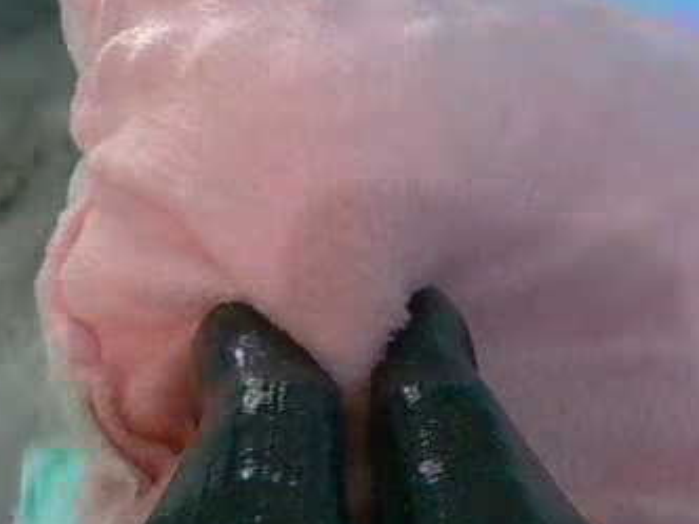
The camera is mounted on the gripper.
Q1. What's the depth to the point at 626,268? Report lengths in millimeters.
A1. About 124mm

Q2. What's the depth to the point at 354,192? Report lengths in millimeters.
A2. About 91mm

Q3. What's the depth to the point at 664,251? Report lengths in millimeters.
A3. About 129mm

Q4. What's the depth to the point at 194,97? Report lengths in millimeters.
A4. About 108mm

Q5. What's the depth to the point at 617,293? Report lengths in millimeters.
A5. About 122mm

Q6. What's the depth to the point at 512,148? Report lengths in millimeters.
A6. About 116mm

